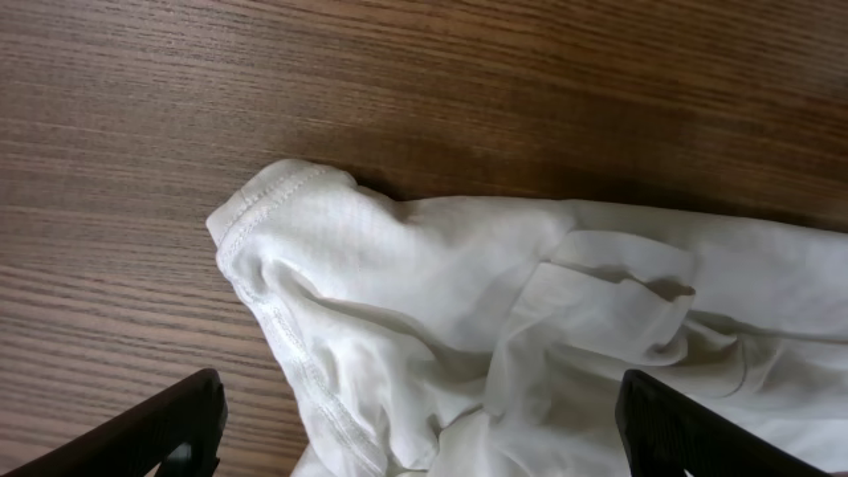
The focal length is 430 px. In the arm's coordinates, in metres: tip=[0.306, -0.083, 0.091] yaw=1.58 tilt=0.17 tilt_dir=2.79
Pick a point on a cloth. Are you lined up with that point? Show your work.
Cloth: pixel (460, 313)
Where the gripper would land: (410, 260)
Error right in the image ~ 0.021 m
Error up in the image ~ -0.025 m
Image right, in the arm's axes = (cos(yaw), sin(yaw)) = (cos(1.58), sin(1.58)) = (-0.009, 1.000)
Image up, in the arm's axes = (-sin(yaw), cos(yaw)) = (-1.000, -0.009)
Move = error right * image right + error up * image up = 0.021 * (-0.009, 1.000) + (-0.025) * (-1.000, -0.009) = (0.025, 0.021) m
New position = tip + move = (0.306, -0.083) + (0.025, 0.021) = (0.331, -0.062) m
Distance to move = sqrt(0.025**2 + 0.021**2) = 0.033 m
Lined up (within 0.02 m)? 0.033 >= 0.02, so no
